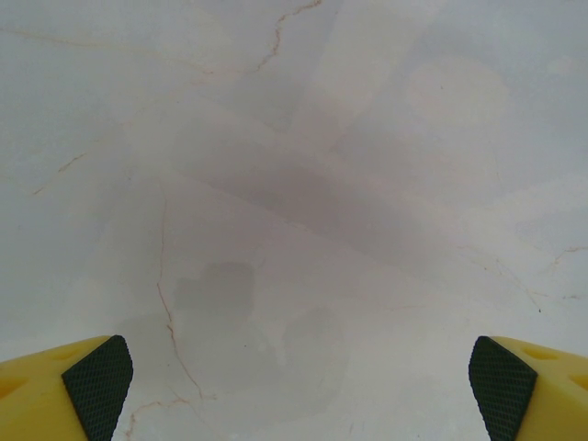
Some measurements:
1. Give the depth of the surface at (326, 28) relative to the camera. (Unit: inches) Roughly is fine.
7 inches
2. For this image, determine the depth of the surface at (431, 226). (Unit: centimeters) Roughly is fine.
17 centimeters
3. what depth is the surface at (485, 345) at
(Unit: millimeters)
87 millimeters
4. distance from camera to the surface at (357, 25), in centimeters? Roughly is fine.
19 centimeters
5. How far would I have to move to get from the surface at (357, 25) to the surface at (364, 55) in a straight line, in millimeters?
18 millimeters
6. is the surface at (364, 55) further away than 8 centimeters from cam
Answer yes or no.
yes
